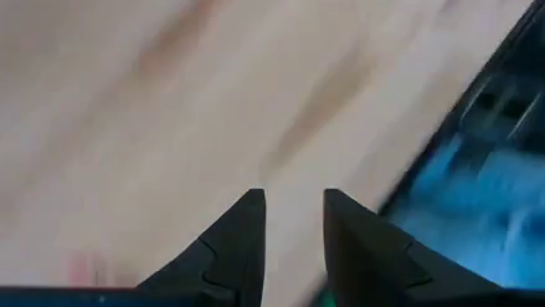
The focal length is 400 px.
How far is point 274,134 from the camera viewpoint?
0.245m

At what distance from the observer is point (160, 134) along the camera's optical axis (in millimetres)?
200

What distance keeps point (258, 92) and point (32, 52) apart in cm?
11.4

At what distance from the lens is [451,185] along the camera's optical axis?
35.7cm

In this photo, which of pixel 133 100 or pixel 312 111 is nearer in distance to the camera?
pixel 133 100

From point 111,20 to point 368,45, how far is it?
169 mm

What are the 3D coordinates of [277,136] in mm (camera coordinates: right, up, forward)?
(3, 11, 247)

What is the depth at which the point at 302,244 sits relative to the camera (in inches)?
11.48

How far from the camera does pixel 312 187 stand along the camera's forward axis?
0.280m

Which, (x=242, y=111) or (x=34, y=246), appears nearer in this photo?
(x=34, y=246)

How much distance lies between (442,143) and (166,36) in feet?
0.870

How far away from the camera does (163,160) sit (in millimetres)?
206

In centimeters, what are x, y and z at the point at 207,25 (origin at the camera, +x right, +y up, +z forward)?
(-3.2, 6.4, 19.8)

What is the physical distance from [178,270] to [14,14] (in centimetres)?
13.9

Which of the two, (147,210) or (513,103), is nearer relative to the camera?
(147,210)

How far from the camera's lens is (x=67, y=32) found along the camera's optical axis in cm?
16.1

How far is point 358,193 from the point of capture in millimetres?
314

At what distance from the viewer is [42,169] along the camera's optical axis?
17.2 centimetres

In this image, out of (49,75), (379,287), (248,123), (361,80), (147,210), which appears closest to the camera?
(379,287)

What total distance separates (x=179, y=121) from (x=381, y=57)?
0.512ft

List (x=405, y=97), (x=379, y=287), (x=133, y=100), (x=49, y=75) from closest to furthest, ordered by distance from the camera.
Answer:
(x=379, y=287), (x=49, y=75), (x=133, y=100), (x=405, y=97)

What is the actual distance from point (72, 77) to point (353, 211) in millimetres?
137

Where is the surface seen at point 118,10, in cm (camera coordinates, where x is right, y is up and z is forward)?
(-6.7, 6.2, 17.1)
